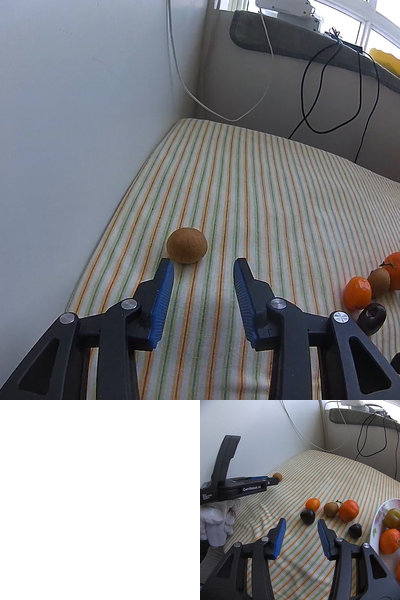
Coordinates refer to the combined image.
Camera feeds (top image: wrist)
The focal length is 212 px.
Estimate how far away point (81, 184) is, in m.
0.115
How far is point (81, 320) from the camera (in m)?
0.067
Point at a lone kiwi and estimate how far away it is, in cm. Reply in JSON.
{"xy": [186, 245], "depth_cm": 13.8}
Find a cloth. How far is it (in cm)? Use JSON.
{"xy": [277, 205], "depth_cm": 19.5}
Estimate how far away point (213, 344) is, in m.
0.108
